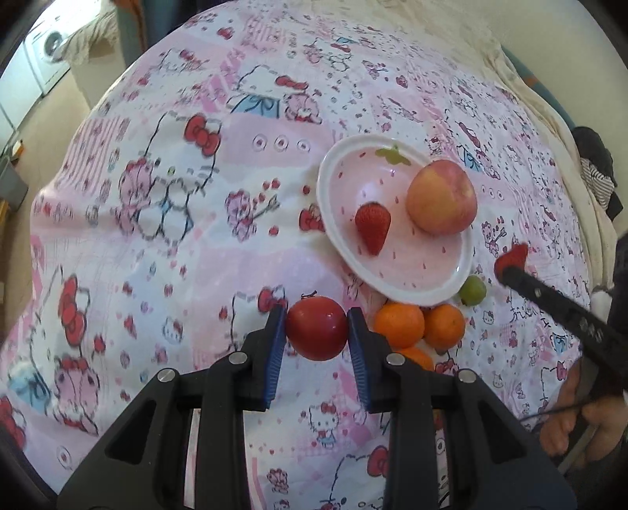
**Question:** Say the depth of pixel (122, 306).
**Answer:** roughly 5.2 inches

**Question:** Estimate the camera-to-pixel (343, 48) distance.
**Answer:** roughly 13.7 inches

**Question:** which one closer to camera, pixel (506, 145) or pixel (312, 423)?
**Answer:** pixel (312, 423)

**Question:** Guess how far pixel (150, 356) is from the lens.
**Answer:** roughly 5.1 inches

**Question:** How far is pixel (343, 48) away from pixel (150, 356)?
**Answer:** roughly 21.7 inches

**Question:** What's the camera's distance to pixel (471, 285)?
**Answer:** roughly 8.9 inches

